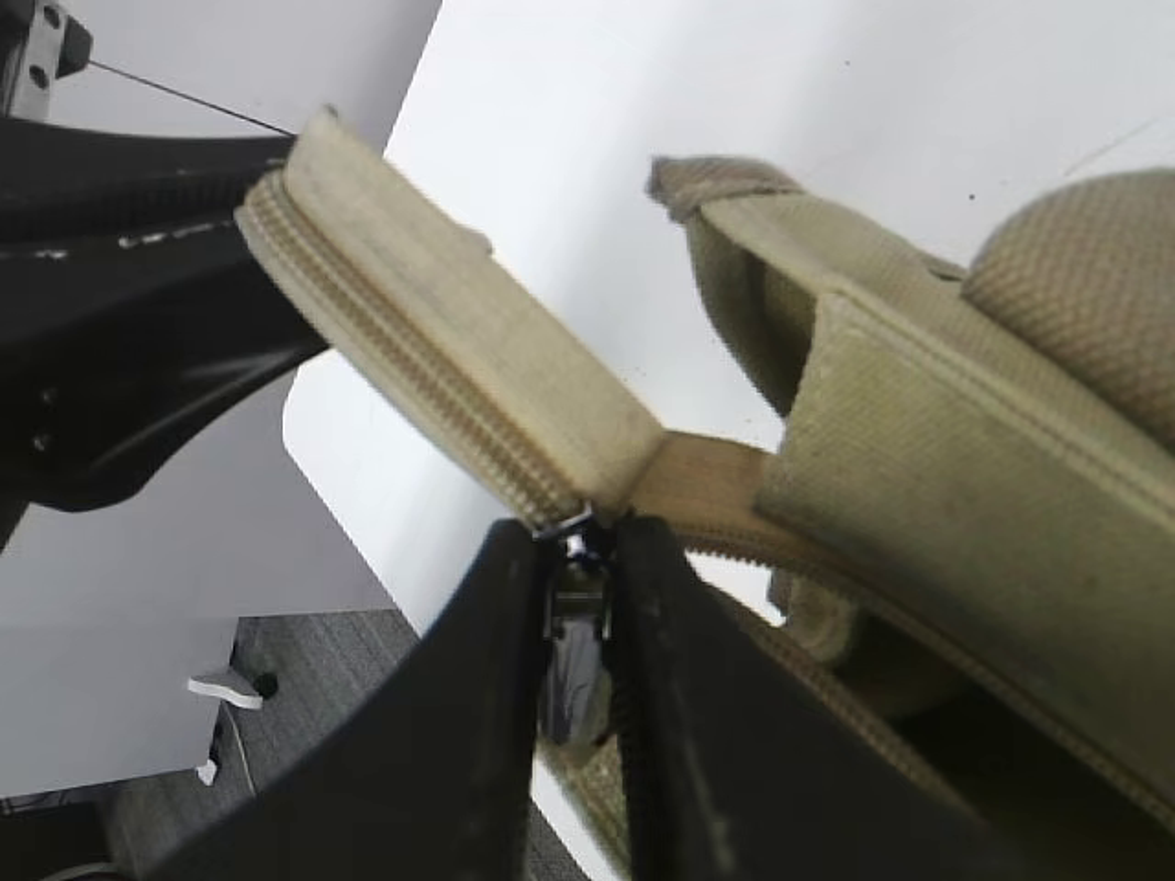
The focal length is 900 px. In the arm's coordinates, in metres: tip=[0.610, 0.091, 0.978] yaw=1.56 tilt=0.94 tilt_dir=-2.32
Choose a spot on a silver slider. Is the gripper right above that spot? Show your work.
Silver slider: at (579, 615)
Going straight down, the gripper lands at: (1110, 559)
Gap right in the image ~ 0.011 m, after correcting for the viewing angle (in raw pixels, the point is left of the landing spot)
Gap up in the image ~ -0.002 m
Image right, in the arm's axes = (cos(yaw), sin(yaw)) = (cos(1.56), sin(1.56)) = (0.011, 1.000)
Image up, in the arm's axes = (-sin(yaw), cos(yaw)) = (-1.000, 0.011)
Move = gap right * image right + gap up * image up = 0.011 * (0.011, 1.000) + (-0.002) * (-1.000, 0.011) = (0.002, 0.011) m
Target = tip + move = (0.610, 0.091) + (0.002, 0.011) = (0.612, 0.102) m
Length of the move = sqrt(0.002**2 + 0.011**2) = 0.011 m
Lined up (within 0.02 m)? 0.011 < 0.02, so yes
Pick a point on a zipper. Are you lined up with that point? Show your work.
Zipper: at (443, 377)
Going straight down, the gripper lands at: (1110, 559)
Gap right in the image ~ -0.002 m
Gap up in the image ~ 0.027 m
Image right, in the arm's axes = (cos(yaw), sin(yaw)) = (cos(1.56), sin(1.56)) = (0.011, 1.000)
Image up, in the arm's axes = (-sin(yaw), cos(yaw)) = (-1.000, 0.011)
Move = gap right * image right + gap up * image up = -0.002 * (0.011, 1.000) + 0.027 * (-1.000, 0.011) = (-0.027, -0.002) m
Target = tip + move = (0.610, 0.091) + (-0.027, -0.002) = (0.583, 0.089) m
Length of the move = sqrt((-0.027)**2 + (-0.002)**2) = 0.027 m
Lined up (within 0.02 m)? 0.027 >= 0.02, so no
